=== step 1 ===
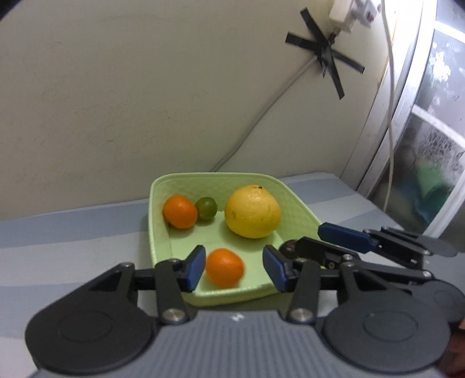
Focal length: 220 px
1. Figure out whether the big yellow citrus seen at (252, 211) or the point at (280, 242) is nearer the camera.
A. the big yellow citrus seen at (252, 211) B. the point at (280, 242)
A. the big yellow citrus seen at (252, 211)
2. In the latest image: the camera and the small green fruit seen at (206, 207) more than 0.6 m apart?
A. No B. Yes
A. No
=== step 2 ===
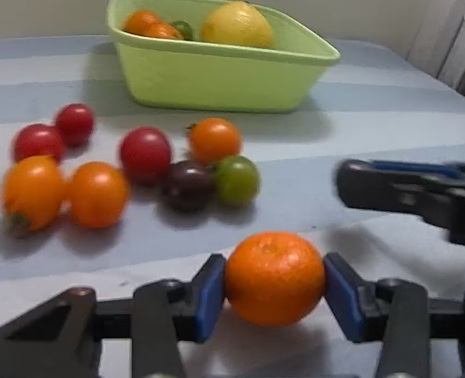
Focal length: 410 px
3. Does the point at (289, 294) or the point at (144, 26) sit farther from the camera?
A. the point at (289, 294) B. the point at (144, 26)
B. the point at (144, 26)
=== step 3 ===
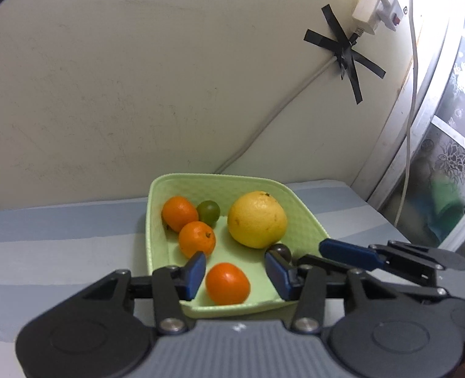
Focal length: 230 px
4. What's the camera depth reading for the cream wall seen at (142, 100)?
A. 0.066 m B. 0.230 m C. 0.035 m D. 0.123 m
B. 0.230 m
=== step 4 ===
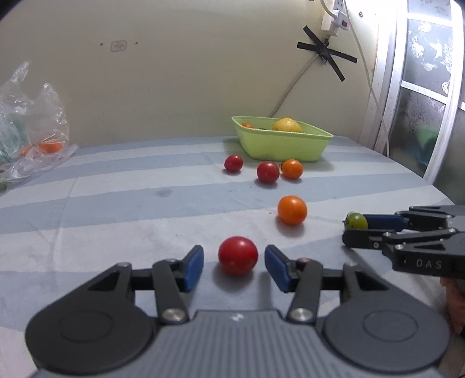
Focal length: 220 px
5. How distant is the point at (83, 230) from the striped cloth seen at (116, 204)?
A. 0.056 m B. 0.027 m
A. 0.056 m
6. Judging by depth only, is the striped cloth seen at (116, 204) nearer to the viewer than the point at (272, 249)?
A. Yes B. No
B. No
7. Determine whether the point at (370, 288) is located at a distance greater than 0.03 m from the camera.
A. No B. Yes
B. Yes
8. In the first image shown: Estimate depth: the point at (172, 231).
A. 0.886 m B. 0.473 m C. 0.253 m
C. 0.253 m
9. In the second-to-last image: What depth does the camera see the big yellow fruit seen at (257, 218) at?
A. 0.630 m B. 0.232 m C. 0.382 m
B. 0.232 m
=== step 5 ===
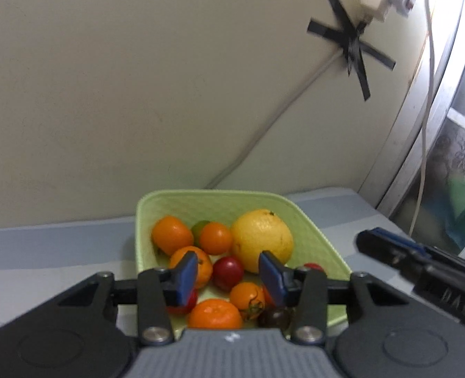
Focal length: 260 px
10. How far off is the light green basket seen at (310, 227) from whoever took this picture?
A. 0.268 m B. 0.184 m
A. 0.268 m
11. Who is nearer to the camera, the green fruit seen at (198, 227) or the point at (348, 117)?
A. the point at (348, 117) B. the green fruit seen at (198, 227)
B. the green fruit seen at (198, 227)
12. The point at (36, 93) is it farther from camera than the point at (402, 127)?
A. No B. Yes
A. No
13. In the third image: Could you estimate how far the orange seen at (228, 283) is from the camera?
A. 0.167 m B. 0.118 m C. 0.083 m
A. 0.167 m
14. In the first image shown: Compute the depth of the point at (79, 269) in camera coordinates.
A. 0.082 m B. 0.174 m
B. 0.174 m
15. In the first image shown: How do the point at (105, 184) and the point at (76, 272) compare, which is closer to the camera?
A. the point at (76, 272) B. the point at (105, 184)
A. the point at (76, 272)
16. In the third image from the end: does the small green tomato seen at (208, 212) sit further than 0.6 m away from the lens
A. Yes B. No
B. No
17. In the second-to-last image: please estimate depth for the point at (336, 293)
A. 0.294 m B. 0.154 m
B. 0.154 m
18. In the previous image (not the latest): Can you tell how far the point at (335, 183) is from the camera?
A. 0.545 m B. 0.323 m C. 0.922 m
B. 0.323 m
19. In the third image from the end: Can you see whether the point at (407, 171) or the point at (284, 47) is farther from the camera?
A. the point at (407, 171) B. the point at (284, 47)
A. the point at (407, 171)
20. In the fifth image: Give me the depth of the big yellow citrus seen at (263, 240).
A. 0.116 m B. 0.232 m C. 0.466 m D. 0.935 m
B. 0.232 m
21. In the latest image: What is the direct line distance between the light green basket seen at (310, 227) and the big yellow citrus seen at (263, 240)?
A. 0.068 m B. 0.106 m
A. 0.068 m
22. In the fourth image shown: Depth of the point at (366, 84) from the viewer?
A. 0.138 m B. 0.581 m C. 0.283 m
B. 0.581 m
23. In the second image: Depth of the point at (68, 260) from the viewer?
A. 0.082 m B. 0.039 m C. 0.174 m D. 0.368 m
C. 0.174 m
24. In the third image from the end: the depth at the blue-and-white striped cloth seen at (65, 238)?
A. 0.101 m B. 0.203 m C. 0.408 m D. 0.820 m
B. 0.203 m
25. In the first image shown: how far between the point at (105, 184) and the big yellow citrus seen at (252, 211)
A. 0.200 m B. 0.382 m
A. 0.200 m
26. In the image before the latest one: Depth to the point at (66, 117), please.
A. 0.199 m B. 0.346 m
B. 0.346 m
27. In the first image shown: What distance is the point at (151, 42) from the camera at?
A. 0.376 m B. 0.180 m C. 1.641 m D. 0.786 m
B. 0.180 m
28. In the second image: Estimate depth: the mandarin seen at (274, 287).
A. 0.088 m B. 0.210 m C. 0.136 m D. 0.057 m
C. 0.136 m
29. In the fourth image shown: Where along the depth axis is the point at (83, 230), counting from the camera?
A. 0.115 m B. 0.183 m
B. 0.183 m
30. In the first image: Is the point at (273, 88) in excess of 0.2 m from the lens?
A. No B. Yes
B. Yes
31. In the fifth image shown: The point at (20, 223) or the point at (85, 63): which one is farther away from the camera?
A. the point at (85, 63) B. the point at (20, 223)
B. the point at (20, 223)
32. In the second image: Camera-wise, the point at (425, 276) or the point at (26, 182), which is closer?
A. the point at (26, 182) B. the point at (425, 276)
A. the point at (26, 182)
